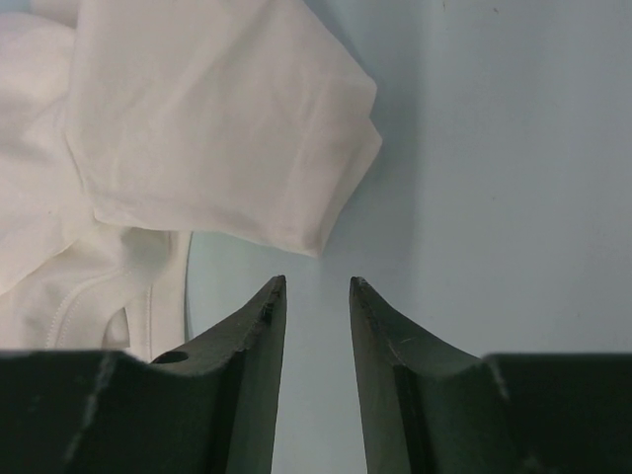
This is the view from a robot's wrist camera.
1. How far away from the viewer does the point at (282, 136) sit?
167 mm.
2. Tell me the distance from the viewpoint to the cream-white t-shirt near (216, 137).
160 mm.
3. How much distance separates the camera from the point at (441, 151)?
155 mm.
